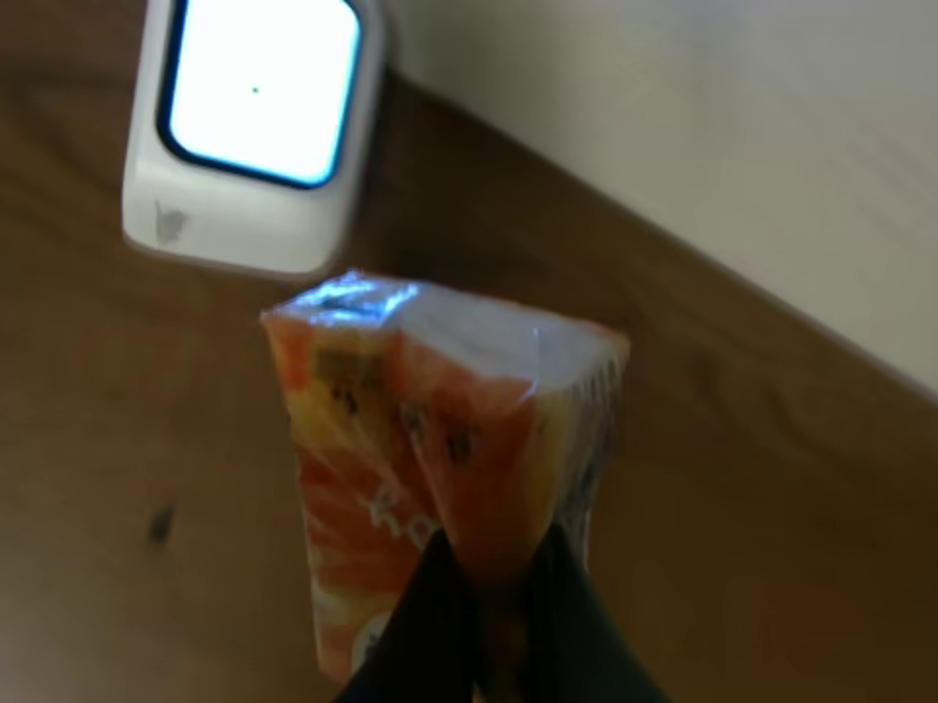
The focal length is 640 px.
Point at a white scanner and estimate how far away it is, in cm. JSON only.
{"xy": [256, 67], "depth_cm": 24.3}
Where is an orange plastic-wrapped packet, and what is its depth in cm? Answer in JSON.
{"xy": [452, 387], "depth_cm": 7.6}
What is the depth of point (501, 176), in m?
0.384
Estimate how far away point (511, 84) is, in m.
0.345
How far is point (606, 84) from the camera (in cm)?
32.4
